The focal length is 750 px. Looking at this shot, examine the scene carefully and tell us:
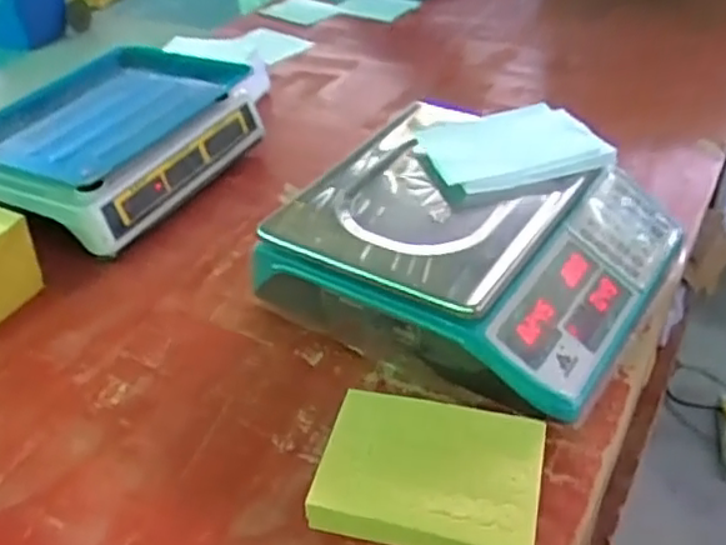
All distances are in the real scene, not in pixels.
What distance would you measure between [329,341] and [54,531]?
27.7cm

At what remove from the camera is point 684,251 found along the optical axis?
77.6 centimetres

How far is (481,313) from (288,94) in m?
0.657

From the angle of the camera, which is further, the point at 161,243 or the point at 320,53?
the point at 320,53

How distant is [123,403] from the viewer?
2.153ft

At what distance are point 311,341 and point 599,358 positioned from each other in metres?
0.250

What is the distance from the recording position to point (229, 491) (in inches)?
23.04

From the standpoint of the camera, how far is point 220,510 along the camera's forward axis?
0.568 meters

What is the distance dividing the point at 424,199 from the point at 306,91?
0.501 meters

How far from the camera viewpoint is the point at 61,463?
1.991 feet

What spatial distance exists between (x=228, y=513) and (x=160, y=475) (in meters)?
0.070

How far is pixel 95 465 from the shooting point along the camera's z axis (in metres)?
0.605

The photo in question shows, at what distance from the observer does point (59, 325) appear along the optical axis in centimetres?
72.7

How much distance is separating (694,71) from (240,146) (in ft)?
2.723

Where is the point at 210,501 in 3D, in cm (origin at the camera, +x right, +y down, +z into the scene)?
(-11.9, 17.9, 57.6)

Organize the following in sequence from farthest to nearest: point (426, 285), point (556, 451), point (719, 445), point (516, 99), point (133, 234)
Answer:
point (719, 445)
point (516, 99)
point (133, 234)
point (426, 285)
point (556, 451)

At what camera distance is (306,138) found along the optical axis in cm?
104.1

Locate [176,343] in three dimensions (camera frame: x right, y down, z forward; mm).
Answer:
(-178, 67, 704)

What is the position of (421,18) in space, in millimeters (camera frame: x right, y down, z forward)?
(114, -496, 1467)

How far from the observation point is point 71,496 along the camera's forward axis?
581 mm

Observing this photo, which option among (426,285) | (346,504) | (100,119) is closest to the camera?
(346,504)

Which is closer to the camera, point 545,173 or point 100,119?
point 545,173
